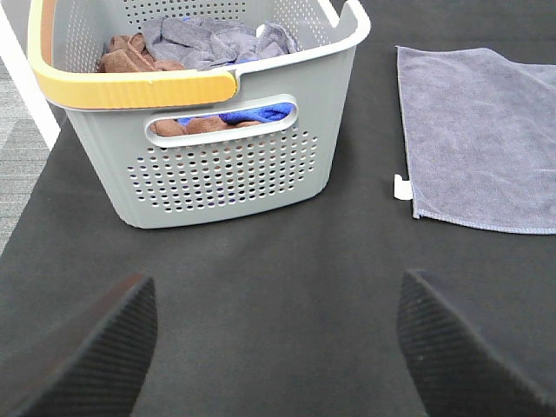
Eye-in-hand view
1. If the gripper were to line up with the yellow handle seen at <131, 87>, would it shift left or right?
Left, that's it.
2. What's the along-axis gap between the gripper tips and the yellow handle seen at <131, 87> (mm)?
198 mm forward.
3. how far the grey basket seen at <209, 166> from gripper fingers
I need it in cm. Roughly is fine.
Around 27 cm to the grey basket seen at <209, 166>.
